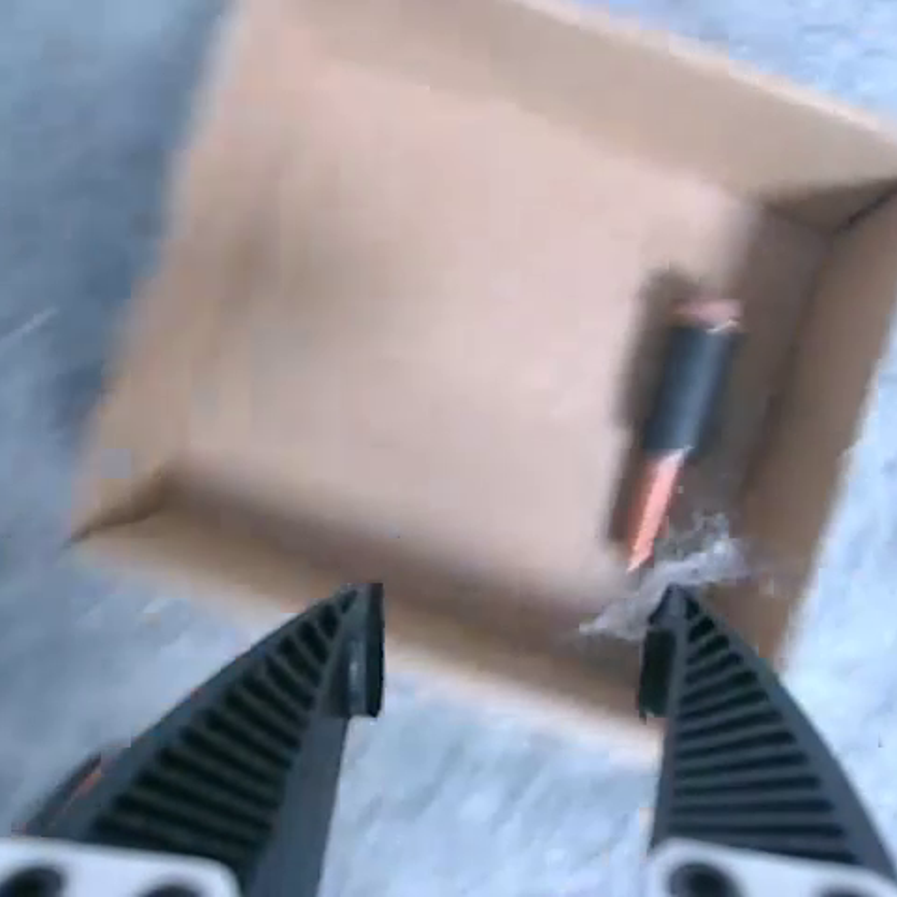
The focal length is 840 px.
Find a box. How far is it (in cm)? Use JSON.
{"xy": [440, 210], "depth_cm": 23.1}
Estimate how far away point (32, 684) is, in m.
0.229
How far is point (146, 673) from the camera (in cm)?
22.9
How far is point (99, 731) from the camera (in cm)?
22.9
